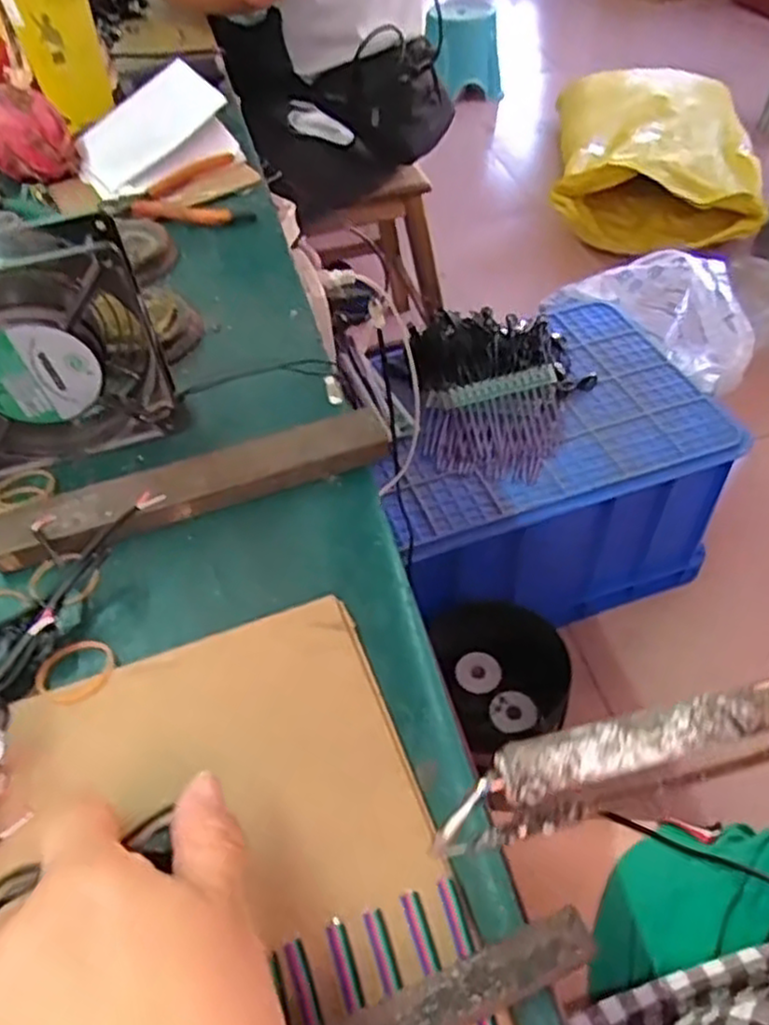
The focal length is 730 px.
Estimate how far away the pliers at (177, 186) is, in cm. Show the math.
Edges: (109, 212), (258, 176)
Actual size across the view ≈ 12.8 cm
Size in the image = √((258 − 109)² + (212 − 176)²) = 153 px
Distance = focal length × actual size / size in the image = 730 × 12.8 / 153 = 61.1 cm
